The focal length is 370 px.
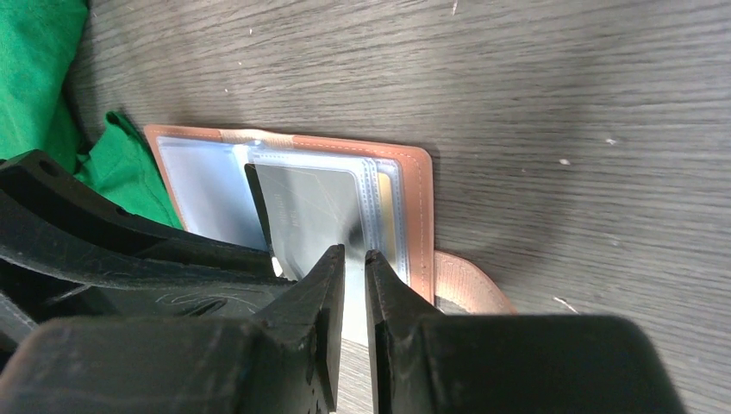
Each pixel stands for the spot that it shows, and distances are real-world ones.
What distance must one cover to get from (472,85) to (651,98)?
4.2 cm

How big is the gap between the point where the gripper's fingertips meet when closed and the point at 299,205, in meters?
0.034

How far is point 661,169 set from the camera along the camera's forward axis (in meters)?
0.090

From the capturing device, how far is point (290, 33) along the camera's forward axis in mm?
131

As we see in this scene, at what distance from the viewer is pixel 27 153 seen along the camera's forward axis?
14.0 cm

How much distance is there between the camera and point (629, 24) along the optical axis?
0.266ft

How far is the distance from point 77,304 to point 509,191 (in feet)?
0.506

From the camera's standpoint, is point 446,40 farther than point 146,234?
No

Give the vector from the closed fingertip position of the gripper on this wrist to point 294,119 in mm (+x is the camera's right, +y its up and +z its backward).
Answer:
(-24, 55, 0)

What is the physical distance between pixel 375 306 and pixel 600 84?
0.076 metres

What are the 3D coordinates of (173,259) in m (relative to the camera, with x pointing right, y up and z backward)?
(-0.081, -0.021, -0.161)

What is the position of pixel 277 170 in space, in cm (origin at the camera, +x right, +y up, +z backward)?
(-3.6, 1.8, -16.0)

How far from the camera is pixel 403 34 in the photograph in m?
0.110

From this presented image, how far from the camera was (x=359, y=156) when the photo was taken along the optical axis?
137 millimetres

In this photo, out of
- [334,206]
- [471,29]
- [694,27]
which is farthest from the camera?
[334,206]

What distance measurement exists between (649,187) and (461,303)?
2.90 inches

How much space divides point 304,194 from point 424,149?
0.058m

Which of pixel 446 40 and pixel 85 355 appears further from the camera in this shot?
pixel 446 40

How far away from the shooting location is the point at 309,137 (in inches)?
5.82

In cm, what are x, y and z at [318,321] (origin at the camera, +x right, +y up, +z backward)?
(-0.9, -2.3, -7.7)

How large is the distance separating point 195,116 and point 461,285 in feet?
0.489

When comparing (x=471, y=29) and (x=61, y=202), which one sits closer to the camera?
(x=471, y=29)

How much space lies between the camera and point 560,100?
0.312ft

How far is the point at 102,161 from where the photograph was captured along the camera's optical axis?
0.835 ft

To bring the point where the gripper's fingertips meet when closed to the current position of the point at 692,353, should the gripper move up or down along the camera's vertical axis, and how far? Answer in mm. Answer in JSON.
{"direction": "down", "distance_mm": 23}

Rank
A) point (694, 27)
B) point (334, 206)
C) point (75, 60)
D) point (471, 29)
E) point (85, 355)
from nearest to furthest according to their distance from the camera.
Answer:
1. point (85, 355)
2. point (694, 27)
3. point (471, 29)
4. point (334, 206)
5. point (75, 60)

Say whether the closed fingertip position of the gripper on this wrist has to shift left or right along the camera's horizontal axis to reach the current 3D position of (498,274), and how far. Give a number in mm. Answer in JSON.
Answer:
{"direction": "right", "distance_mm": 51}
